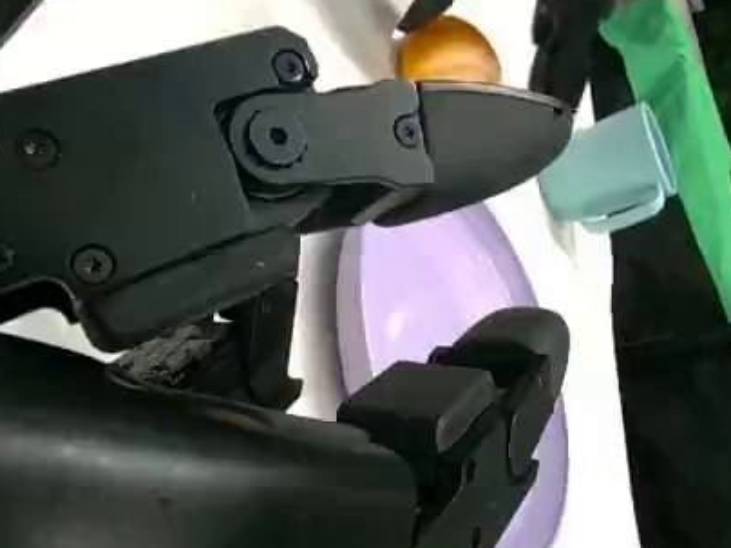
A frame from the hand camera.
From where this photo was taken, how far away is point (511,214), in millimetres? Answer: 480 millimeters.
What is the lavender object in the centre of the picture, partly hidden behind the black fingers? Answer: It is a smooth lavender plate or shallow dish.
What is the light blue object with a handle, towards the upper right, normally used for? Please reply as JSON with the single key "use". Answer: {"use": "holding drinks"}
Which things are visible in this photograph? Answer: The photograph shows black robotic fingers, a lavender dish, a light blue mug, a rounded orange-brown object and a strip of green material on or around a white surface.
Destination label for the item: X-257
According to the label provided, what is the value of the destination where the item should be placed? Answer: X-257
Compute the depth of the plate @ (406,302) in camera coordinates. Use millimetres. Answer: 336 millimeters.
